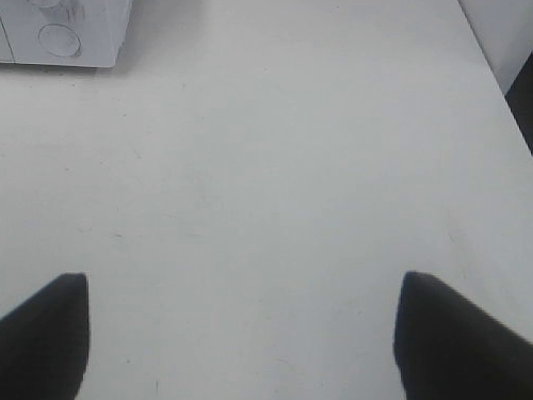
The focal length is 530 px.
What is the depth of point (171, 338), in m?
0.364
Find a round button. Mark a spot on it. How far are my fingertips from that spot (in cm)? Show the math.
Where the fingertips would meet: pixel (245, 311), depth ≈ 12.0 cm
Round button: pixel (59, 38), depth ≈ 48.1 cm
Ahead = object depth − fingertip depth = 48.1 − 12.0 = 36.1 cm
Right of the fingertips ≈ -16.7 cm
Down from the fingertips ≈ -15.2 cm
Straight-line distance = √(ahead² + right² + down²) = √(36.1² + (-16.7)² + (-15.2)²) = 42.6 cm
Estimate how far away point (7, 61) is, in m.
0.501
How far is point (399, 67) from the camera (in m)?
0.568
